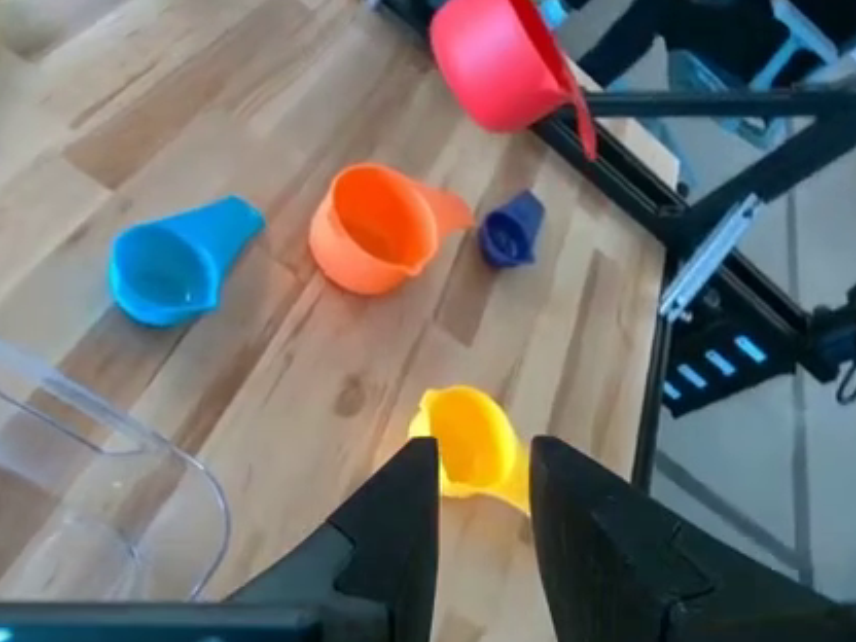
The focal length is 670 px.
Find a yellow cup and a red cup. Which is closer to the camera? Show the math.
Yellow cup: pixel (459, 418), depth: about 46.1 cm
Red cup: pixel (505, 70), depth: about 34.1 cm
Depths: 34.1 < 46.1
Answer: red cup
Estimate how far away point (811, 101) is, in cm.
60.6
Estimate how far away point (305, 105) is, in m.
0.546
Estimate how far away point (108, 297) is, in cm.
39.1
